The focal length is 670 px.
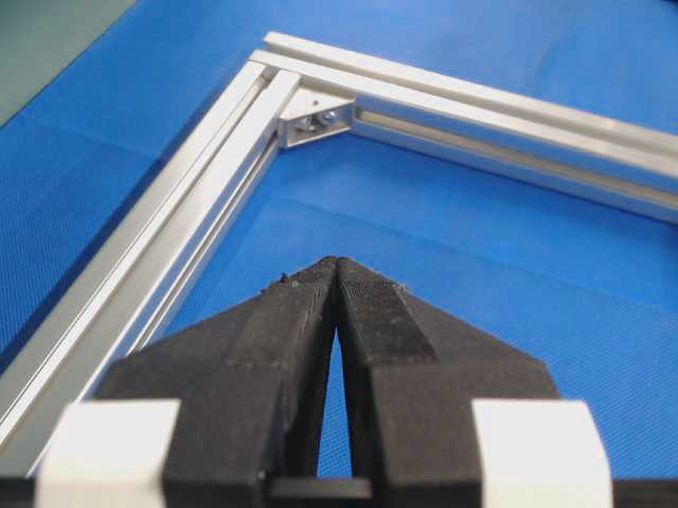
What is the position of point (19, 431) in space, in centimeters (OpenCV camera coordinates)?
(-10.4, 6.1, 22.7)

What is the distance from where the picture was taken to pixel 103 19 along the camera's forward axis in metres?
0.428

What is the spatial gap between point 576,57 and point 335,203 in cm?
20.1

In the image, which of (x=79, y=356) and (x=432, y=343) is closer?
(x=432, y=343)

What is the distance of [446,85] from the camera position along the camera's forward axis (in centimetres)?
34.4

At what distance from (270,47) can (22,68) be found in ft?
0.487

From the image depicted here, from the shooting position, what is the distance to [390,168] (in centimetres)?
34.1

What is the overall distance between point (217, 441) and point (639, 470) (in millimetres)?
224

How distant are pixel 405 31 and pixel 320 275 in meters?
0.331

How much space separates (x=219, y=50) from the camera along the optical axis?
40.7 cm

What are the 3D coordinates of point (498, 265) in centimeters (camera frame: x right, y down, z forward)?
(7.7, 0.7, 30.1)

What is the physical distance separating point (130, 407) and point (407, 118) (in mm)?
296

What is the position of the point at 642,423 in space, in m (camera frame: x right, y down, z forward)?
(0.119, 0.066, 0.253)

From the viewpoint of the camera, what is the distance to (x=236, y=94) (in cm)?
34.6

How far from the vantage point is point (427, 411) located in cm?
6.7

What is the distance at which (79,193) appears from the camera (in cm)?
32.4

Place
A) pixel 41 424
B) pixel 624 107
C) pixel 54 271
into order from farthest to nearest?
pixel 624 107
pixel 54 271
pixel 41 424

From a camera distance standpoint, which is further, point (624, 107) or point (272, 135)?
point (624, 107)

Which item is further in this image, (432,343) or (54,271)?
(54,271)

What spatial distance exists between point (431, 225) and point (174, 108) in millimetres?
158

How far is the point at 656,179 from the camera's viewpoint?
0.309 meters

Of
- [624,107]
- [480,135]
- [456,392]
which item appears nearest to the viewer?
[456,392]

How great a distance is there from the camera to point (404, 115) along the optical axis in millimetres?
344
